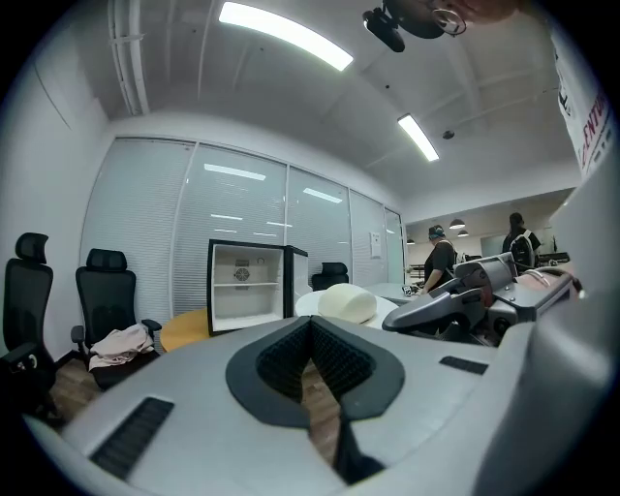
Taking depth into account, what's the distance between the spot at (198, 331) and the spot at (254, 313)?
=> 339 millimeters
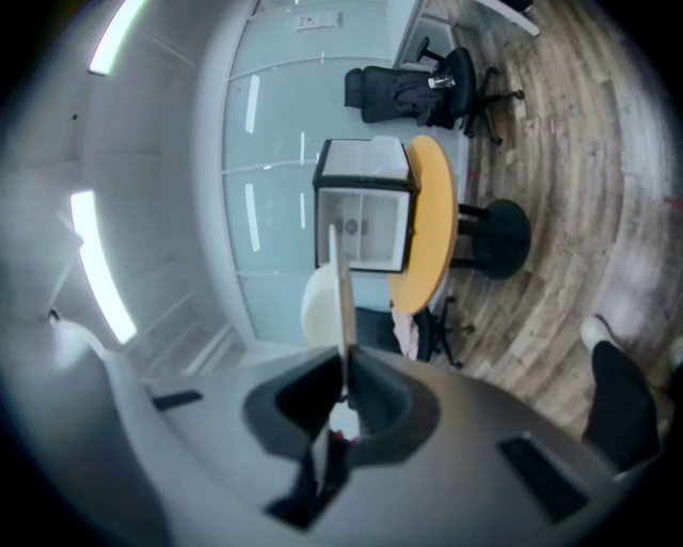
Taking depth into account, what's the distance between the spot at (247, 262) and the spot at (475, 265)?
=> 2011 millimeters
